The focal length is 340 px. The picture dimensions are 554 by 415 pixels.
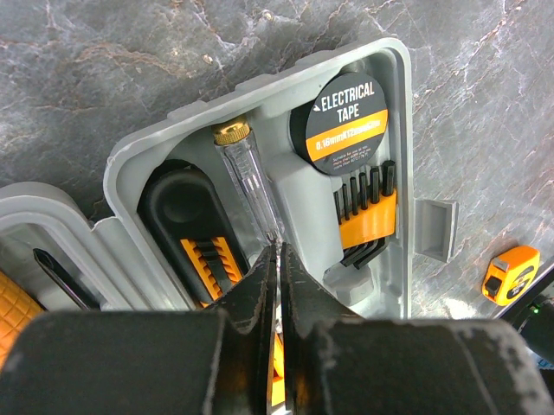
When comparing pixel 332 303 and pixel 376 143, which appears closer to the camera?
pixel 332 303

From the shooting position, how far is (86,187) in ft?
0.381

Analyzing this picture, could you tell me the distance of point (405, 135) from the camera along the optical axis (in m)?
0.151

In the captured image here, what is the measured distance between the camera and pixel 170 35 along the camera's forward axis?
10.9 centimetres

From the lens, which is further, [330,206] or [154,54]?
[330,206]

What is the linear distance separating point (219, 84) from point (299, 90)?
3.0 centimetres

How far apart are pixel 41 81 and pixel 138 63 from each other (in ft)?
0.092

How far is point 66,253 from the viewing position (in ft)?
0.334

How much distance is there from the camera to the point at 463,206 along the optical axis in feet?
0.821

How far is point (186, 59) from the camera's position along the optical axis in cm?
11.4

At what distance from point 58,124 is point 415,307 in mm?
277

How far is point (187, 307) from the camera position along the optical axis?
5.17 inches

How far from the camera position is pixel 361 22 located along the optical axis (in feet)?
0.462

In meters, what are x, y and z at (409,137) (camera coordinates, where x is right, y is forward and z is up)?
(0.057, 0.152, 0.032)

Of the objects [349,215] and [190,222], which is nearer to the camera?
[190,222]

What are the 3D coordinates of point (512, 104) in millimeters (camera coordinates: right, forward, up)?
(153, 223, 69)

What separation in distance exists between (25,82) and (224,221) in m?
0.072

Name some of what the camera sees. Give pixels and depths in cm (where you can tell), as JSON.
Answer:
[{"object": "orange utility knife", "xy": [203, 259], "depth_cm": 12.7}, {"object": "clear-handled tester screwdriver", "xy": [248, 177]}]
